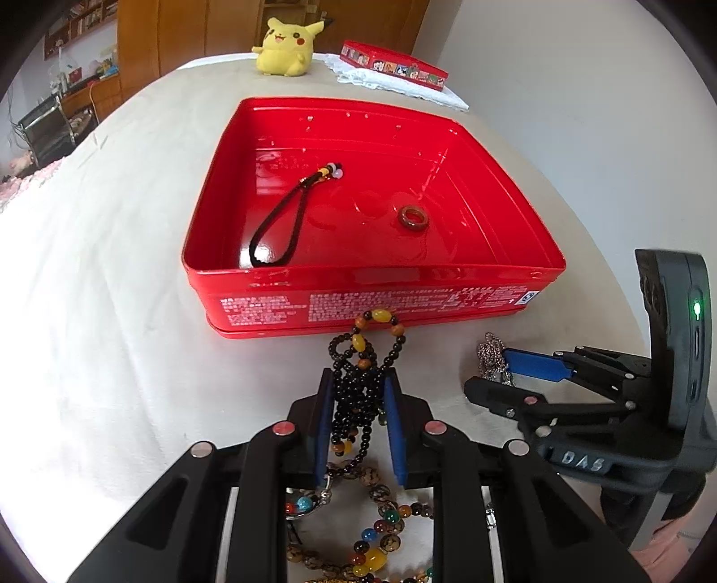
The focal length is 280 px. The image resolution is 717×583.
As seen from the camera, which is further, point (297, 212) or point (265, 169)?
point (265, 169)

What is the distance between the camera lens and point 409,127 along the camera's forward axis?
0.271 meters

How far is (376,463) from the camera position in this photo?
13.7 cm

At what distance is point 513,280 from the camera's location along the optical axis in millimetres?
158

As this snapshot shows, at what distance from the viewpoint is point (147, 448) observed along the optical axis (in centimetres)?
10.7

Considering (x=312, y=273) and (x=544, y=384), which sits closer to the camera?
(x=312, y=273)

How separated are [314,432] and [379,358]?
9.8cm

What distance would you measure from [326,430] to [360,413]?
0.037 metres

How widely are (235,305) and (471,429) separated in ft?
0.527

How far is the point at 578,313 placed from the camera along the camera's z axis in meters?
0.248

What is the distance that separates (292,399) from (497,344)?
15.5 cm

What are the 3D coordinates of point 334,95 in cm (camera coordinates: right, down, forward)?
(-4.7, -39.8, 40.8)

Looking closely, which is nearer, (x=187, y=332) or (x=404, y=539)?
(x=404, y=539)

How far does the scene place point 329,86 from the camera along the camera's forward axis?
43.9 centimetres

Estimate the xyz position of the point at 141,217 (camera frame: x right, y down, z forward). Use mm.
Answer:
(-199, -80, 183)

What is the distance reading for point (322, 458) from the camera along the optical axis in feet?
0.230

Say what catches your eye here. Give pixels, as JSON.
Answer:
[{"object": "brown ring", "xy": [414, 217]}, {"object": "red tin box", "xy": [371, 304]}, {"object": "black bead necklace", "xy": [358, 385]}, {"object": "yellow plush toy", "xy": [286, 45]}, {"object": "red lid", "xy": [394, 65]}, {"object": "black cord bracelet", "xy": [279, 219]}]

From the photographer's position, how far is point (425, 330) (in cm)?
18.9
